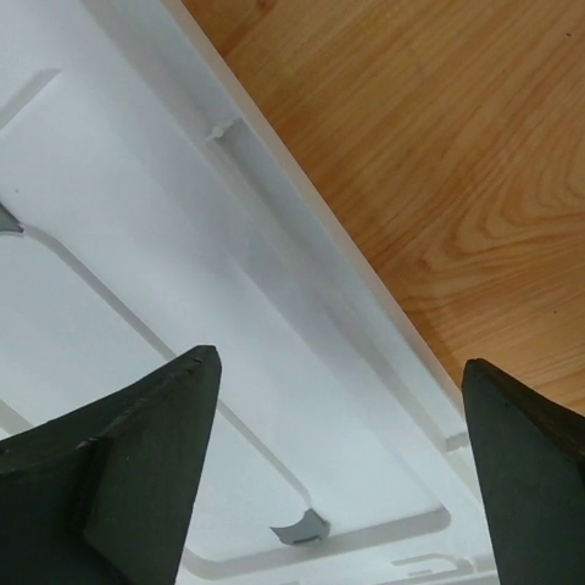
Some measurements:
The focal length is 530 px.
gripper advance to level with the white lid: 54 mm
left or right the white lid: left
